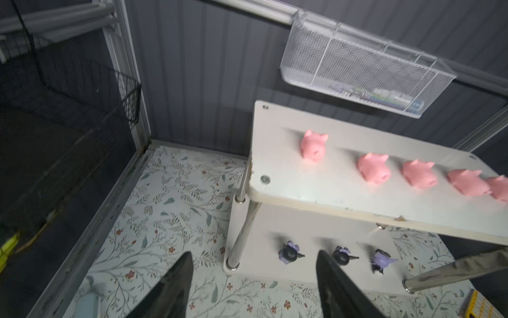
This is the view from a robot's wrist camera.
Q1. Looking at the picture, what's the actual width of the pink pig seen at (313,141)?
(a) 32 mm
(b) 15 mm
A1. (a)

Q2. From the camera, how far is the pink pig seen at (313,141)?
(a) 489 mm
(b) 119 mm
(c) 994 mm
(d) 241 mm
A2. (d)

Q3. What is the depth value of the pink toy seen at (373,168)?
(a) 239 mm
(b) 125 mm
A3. (a)

